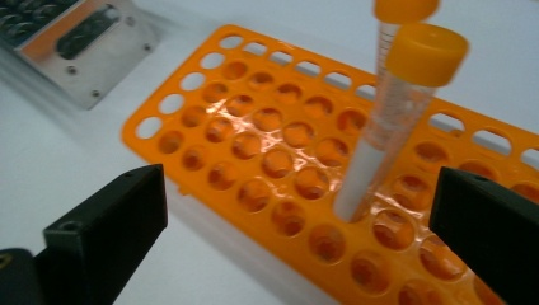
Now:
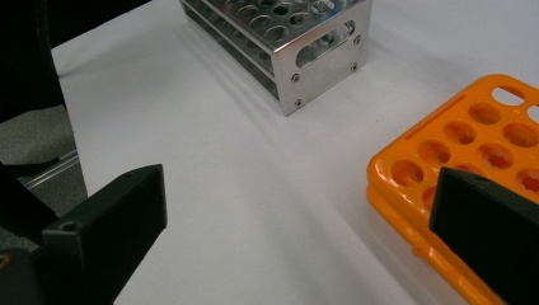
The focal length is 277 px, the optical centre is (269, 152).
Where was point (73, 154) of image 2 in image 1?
out of view
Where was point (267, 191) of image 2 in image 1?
[71, 184]
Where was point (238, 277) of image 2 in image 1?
hidden
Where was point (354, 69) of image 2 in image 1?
[147, 49]
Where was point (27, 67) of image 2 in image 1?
out of view
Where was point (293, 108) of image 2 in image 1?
[91, 101]
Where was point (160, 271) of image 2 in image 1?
out of view
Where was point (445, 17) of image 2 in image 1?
out of view
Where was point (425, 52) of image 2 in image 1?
[210, 20]
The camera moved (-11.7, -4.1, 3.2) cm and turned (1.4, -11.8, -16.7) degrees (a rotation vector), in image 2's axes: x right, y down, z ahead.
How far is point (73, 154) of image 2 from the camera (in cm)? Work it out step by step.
Same point in image 1: out of view, so can't triangulate
Depth by eye ≈ 121.9 cm
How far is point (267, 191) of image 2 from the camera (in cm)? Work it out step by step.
Same point in image 1: (71, 184)
Lens distortion: small
Corrected for the turn = (71, 184) rotated by (-1.4, 11.8, 16.7) degrees = (145, 143)
Disparity in x = 145 − 267 = -122 px
Pixels from centre = 145 − 269 = -124 px
Depth = (focal length × move right − pixels from centre × move ahead) ÷ disparity = (277 × (-11.7) − (-124) × 3.2) ÷ (-122) = (-3240.9 − (-396.8)) ÷ (-122) = -2844.1 ÷ (-122) = 23.3 cm
